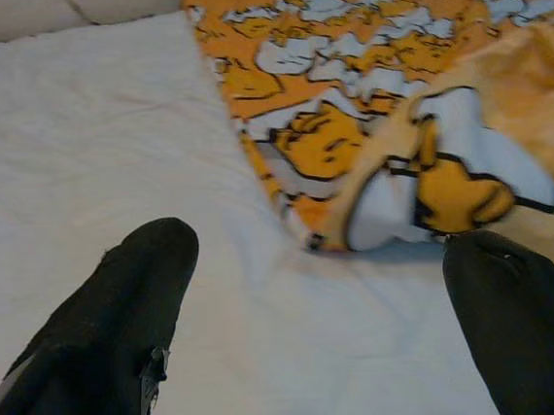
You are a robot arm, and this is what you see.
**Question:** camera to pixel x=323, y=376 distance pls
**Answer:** 10.4 in, roughly.

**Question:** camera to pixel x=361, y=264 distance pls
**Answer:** 12.9 in, roughly.

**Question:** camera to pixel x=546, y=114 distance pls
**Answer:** 14.5 in, roughly.

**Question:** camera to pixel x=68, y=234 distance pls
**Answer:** 15.7 in, roughly.

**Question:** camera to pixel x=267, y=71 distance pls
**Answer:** 25.6 in, roughly.

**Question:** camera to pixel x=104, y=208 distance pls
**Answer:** 16.8 in, roughly.

